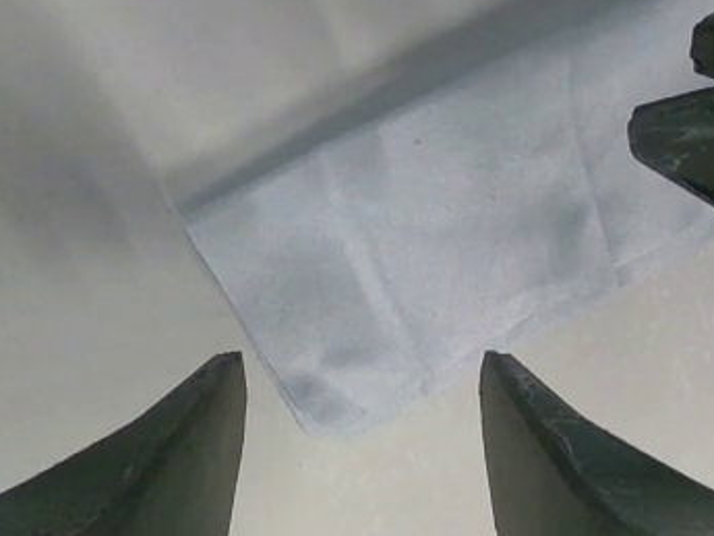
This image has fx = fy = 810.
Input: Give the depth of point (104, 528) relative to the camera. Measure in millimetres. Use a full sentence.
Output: Looking through the camera, point (104, 528) is about 74 millimetres away.
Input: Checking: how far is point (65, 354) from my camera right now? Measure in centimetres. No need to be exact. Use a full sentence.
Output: The depth of point (65, 354) is 17 centimetres.
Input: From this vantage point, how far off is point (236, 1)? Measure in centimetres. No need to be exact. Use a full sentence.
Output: Seen from the camera, point (236, 1) lies at a depth of 15 centimetres.
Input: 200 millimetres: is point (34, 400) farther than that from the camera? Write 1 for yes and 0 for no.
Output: 0
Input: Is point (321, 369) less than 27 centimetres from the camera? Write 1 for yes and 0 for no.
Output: 1
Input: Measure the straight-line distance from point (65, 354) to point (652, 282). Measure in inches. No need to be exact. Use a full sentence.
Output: The distance from point (65, 354) to point (652, 282) is 6 inches.
